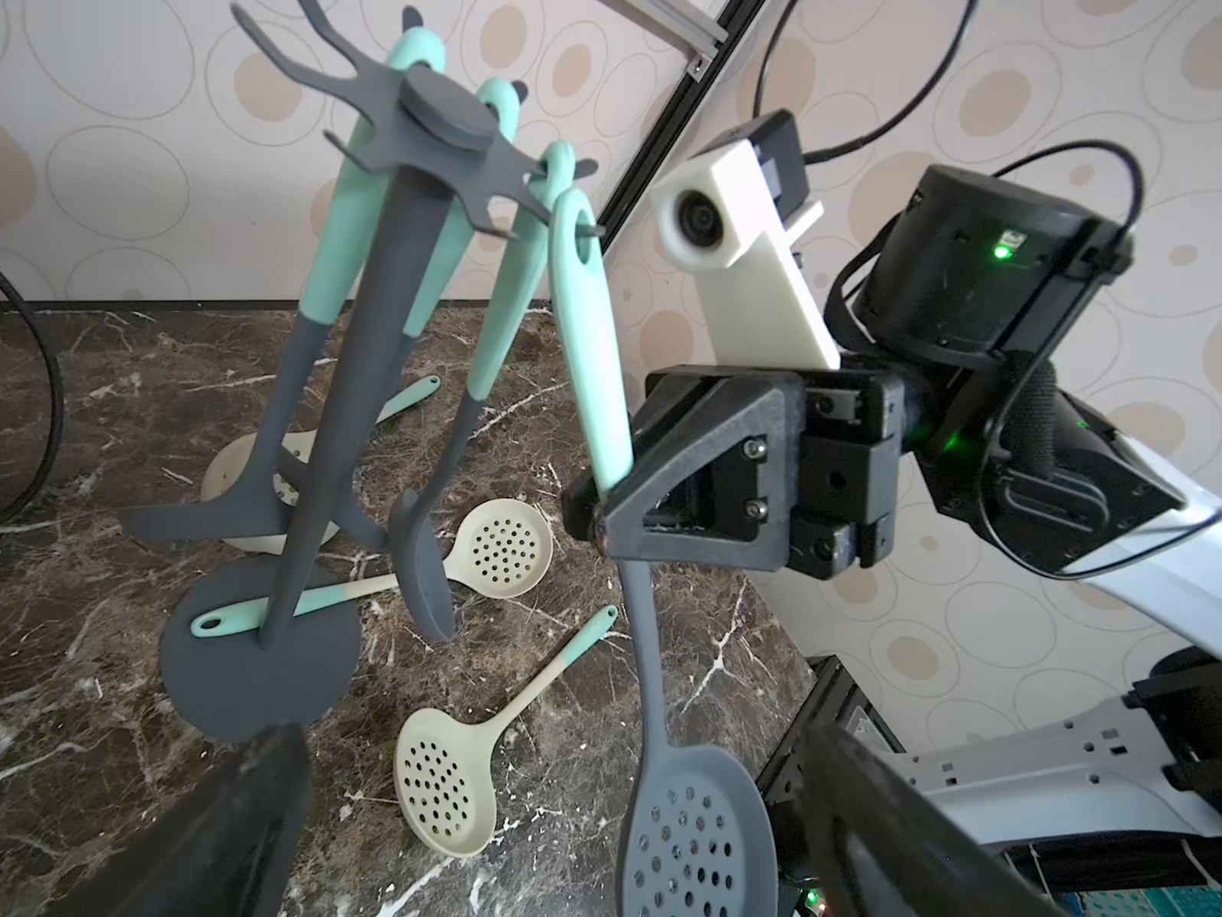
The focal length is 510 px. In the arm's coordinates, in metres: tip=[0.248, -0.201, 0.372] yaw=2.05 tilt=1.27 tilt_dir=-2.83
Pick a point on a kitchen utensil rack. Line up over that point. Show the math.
Kitchen utensil rack: pixel (448, 108)
Where the gripper would land: (277, 904)
Gap right in the image ≈ -0.055 m (as if seen from straight overhead; perspective puts the point's pixel right of the landing spot)
Gap up in the image ≈ 0.147 m
Image right, in the arm's axes = (cos(yaw), sin(yaw)) = (cos(2.05), sin(2.05)) = (-0.461, 0.887)
Image up, in the arm's axes = (-sin(yaw), cos(yaw)) = (-0.887, -0.461)
Move = gap right × image right + gap up × image up = -0.055 × (-0.461, 0.887) + 0.147 × (-0.887, -0.461) = (-0.105, -0.117) m
Target = tip + move = (0.248, -0.201) + (-0.105, -0.117) = (0.143, -0.318) m
Length of the move = √((-0.105)² + (-0.117)²) = 0.157 m
Lined up before moving (within 0.02 m)? 0.157 ≥ 0.02, so no
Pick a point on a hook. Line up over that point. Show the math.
Hook: pixel (591, 230)
Where the gripper would land: (277, 904)
Gap right in the image ≈ -0.009 m (as if seen from straight overhead; perspective puts the point's pixel right of the landing spot)
Gap up in the image ≈ 0.113 m
Image right, in the arm's axes = (cos(yaw), sin(yaw)) = (cos(2.05), sin(2.05)) = (-0.461, 0.887)
Image up, in the arm's axes = (-sin(yaw), cos(yaw)) = (-0.887, -0.461)
Move = gap right × image right + gap up × image up = -0.009 × (-0.461, 0.887) + 0.113 × (-0.887, -0.461) = (-0.096, -0.060) m
Target = tip + move = (0.248, -0.201) + (-0.096, -0.060) = (0.152, -0.261) m
Length of the move = √((-0.096)² + (-0.060)²) = 0.113 m
Lined up before moving (within 0.02 m)? 0.113 ≥ 0.02, so no
